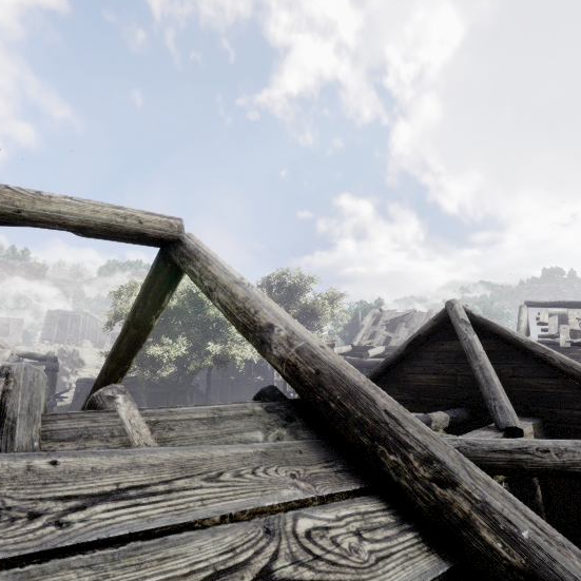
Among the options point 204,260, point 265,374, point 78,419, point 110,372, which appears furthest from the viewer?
point 265,374

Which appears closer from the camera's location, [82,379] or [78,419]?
[78,419]

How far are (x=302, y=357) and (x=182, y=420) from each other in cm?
94

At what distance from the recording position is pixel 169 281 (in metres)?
4.72

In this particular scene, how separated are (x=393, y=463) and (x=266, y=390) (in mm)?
1143

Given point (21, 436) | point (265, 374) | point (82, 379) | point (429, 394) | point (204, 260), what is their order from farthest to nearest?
point (265, 374) → point (82, 379) → point (429, 394) → point (204, 260) → point (21, 436)

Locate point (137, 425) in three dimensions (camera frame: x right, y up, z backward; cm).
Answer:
(-78, -68, -169)

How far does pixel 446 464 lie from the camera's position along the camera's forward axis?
1.79m

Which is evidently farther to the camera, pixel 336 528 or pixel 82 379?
pixel 82 379

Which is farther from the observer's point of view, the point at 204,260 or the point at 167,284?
the point at 167,284

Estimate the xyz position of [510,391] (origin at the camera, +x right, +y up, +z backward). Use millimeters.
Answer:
(6007, -2776, -9536)

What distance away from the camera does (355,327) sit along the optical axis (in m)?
42.3

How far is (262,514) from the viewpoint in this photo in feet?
4.63

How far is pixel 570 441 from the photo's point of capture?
14.1 ft

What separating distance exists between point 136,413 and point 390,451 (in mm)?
1402

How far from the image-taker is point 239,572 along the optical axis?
3.50 ft

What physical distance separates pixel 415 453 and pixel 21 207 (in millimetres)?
4120

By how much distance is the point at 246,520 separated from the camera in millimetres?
1287

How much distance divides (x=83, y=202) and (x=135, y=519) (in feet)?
12.1

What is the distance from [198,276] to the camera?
3.71m

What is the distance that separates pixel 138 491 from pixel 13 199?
3504mm

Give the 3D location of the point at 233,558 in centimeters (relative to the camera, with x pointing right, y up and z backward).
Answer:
(-19, -87, -110)

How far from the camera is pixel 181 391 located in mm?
28463
